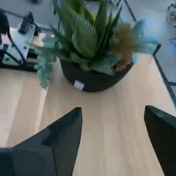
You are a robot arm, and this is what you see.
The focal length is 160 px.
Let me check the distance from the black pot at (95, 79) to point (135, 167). Best guess: 11cm.
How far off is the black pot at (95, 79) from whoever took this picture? Close to 20cm.
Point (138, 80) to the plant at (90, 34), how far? About 13cm apart.
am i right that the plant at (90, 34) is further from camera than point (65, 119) Yes.
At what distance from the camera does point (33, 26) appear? 51cm, roughly.
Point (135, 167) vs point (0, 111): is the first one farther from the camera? No.
